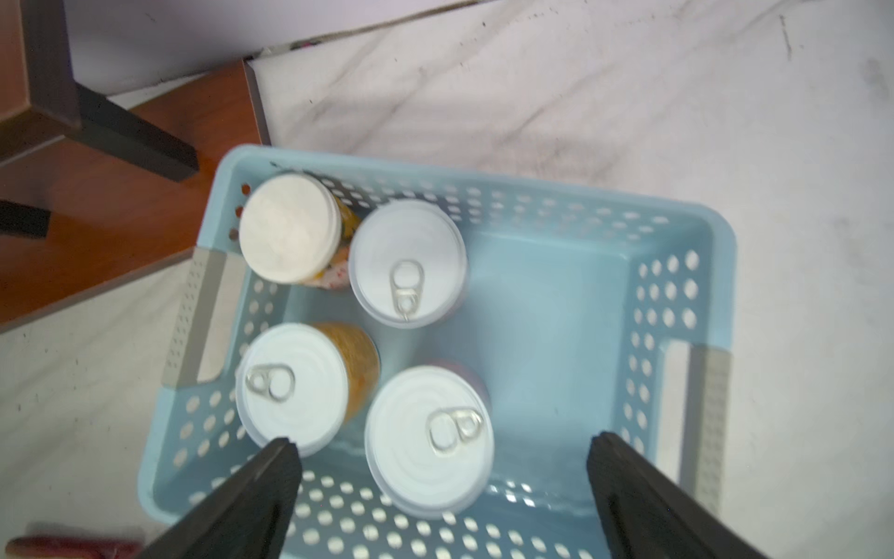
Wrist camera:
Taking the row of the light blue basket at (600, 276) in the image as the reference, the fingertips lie below it.
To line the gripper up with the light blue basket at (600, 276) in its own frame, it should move 12.0 cm to the right and 2.1 cm down.
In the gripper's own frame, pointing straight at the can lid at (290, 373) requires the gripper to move down.
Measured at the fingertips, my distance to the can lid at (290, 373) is 14.4 cm.
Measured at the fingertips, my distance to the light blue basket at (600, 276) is 19.5 cm.
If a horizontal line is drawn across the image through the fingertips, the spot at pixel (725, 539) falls below it.
